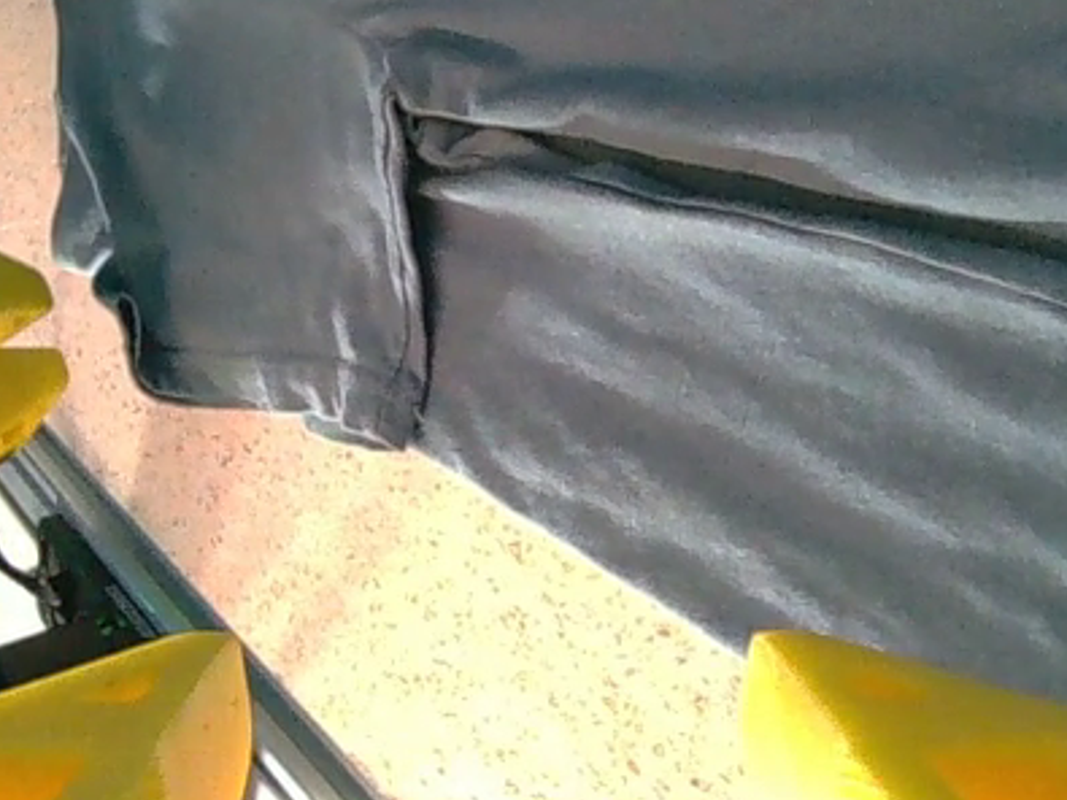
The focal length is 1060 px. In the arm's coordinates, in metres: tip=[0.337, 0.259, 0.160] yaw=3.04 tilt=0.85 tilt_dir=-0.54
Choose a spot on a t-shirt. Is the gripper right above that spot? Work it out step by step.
T-shirt: at (825, 33)
Where the gripper would land: (1062, 400)
Error right in the image ≈ -0.048 m
Error up in the image ≈ 0.069 m
Image right, in the arm's axes = (cos(yaw), sin(yaw)) = (cos(3.04), sin(3.04)) = (-0.995, 0.101)
Image up, in the arm's axes = (-sin(yaw), cos(yaw)) = (-0.101, -0.995)
Move = error right * image right + error up * image up = -0.048 * (-0.995, 0.101) + 0.069 * (-0.101, -0.995) = (0.041, -0.074) m
Target = tip + move = (0.337, 0.259) + (0.041, -0.074) = (0.378, 0.185) m
Length of the move = sqrt(0.041^2 + (-0.074)^2) = 0.085 m
Lined up (within 0.02 m)? 0.085 >= 0.02, so no
